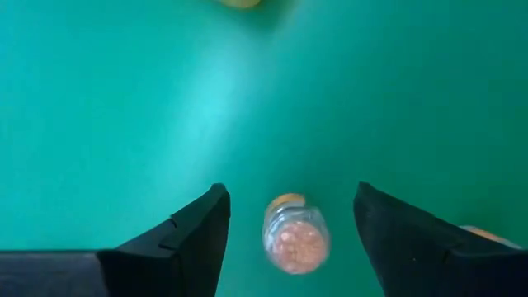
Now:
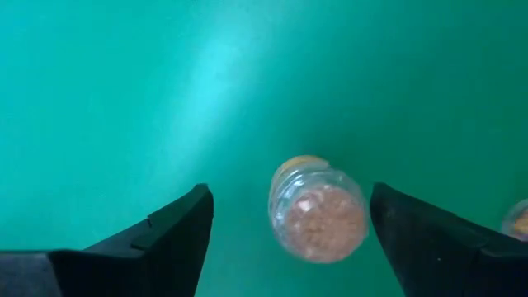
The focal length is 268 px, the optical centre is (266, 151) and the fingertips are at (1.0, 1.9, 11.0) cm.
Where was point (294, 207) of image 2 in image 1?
[279, 236]
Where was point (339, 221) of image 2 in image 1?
[308, 246]
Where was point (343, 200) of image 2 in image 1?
[310, 232]
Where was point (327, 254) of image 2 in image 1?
[300, 268]
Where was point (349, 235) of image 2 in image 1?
[315, 255]
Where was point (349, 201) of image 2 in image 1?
[314, 232]
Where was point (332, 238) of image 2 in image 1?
[304, 257]
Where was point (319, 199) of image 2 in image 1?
[294, 231]
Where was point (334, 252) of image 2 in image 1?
[305, 266]
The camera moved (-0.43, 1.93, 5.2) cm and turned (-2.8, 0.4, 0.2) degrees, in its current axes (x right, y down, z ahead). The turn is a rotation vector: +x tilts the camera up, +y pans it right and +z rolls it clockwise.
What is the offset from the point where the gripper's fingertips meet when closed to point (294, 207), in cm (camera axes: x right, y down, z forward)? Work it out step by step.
In image 1: (279, 236)
Lens distortion: small
Without the rotation = (279, 236) rotated by (2.8, -0.4, -0.2) degrees = (277, 222)
Disparity in x = 277 − 294 = -17 px
Pixels from centre = 277 − 266 = 11 px
Depth = (focal length × move right − pixels from centre × move ahead) ÷ disparity = (268 × (-0.43) − 11 × 5.2) ÷ (-17) = (-115.24 − 57.2) ÷ (-17) = -172.44 ÷ (-17) = 10.1 cm
Right of the camera = (x − centre x) × depth ÷ focal length = (294 − 266) × 10.1 ÷ 268 = 1.1 cm
Down from the camera = (y − centre y) × depth ÷ focal length = (207 − 151) × 10.1 ÷ 268 = 2.1 cm
From the fingertips = (right, down, depth) − fingertips = (1.1, 2.1, 10.1) − (1.0, 1.9, 11.0) = (0.1, 0.2, -0.9) cm
Would closing now pinch that exact spot? yes
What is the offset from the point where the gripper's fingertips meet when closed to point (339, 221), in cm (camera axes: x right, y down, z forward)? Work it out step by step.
In image 1: (308, 246)
Lens distortion: small
Without the rotation = (308, 246) rotated by (2.8, -0.4, -0.2) degrees = (306, 231)
Disparity in x = 306 − 339 = -33 px
Pixels from centre = 306 − 266 = 40 px
Depth = (focal length × move right − pixels from centre × move ahead) ÷ disparity = (268 × (-0.43) − 40 × 5.2) ÷ (-33) = (-115.24 − 208) ÷ (-33) = -323.24 ÷ (-33) = 9.8 cm
Right of the camera = (x − centre x) × depth ÷ focal length = (339 − 266) × 9.8 ÷ 268 = 2.7 cm
Down from the camera = (y − centre y) × depth ÷ focal length = (221 − 151) × 9.8 ÷ 268 = 2.6 cm
From the fingertips = (right, down, depth) − fingertips = (2.7, 2.6, 9.8) − (1.0, 1.9, 11.0) = (1.7, 0.7, -1.2) cm
Would closing now pinch that exact spot? yes
